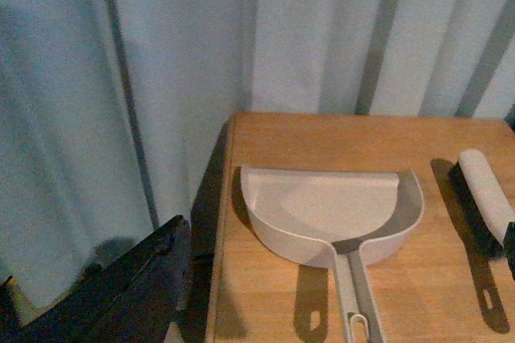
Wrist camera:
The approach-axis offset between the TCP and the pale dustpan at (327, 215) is three hundred twenty-two millimetres.
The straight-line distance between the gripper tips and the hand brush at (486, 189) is four hundred thirty-two millimetres.
